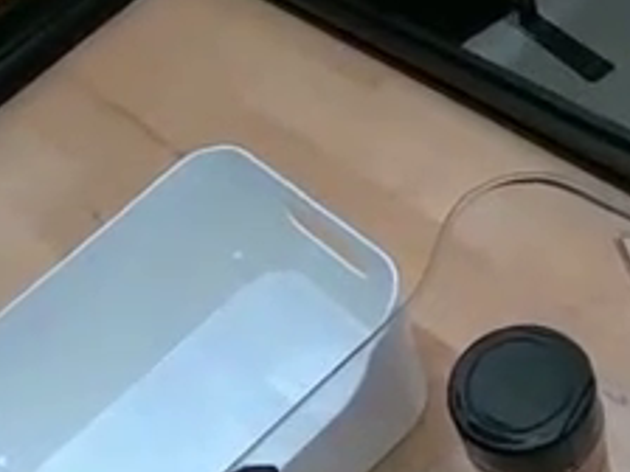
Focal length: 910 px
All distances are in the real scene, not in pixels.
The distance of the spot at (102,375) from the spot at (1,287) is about 0.13 metres.
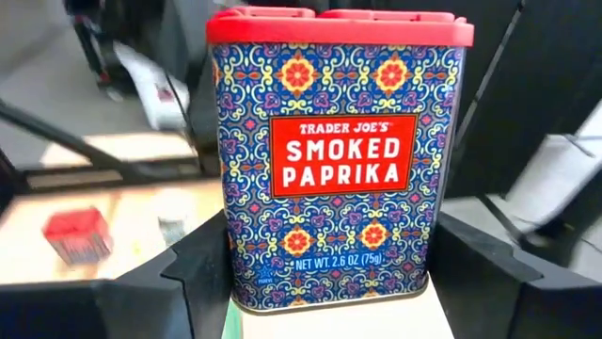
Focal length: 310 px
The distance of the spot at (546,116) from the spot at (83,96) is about 3.06 metres.
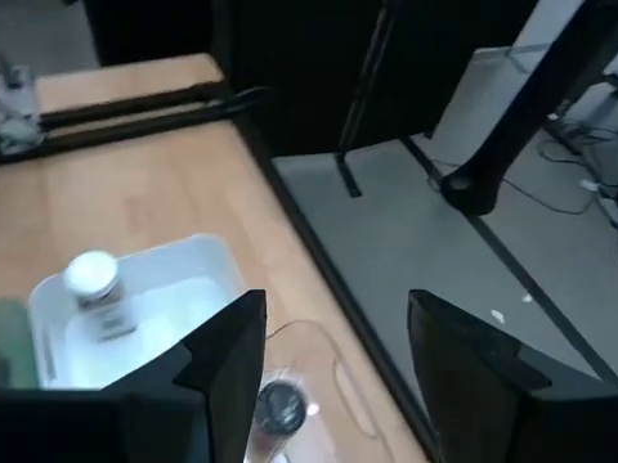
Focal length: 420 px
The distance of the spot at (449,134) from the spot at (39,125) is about 2.02 metres.
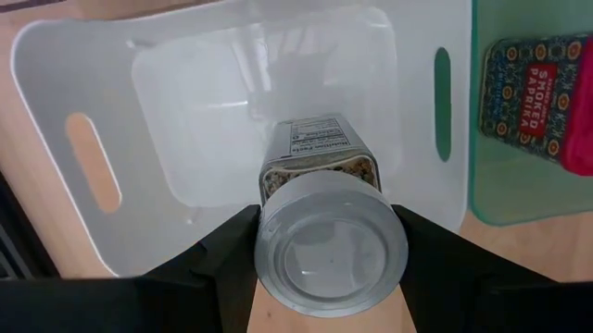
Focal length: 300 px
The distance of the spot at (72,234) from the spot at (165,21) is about 0.20 metres.
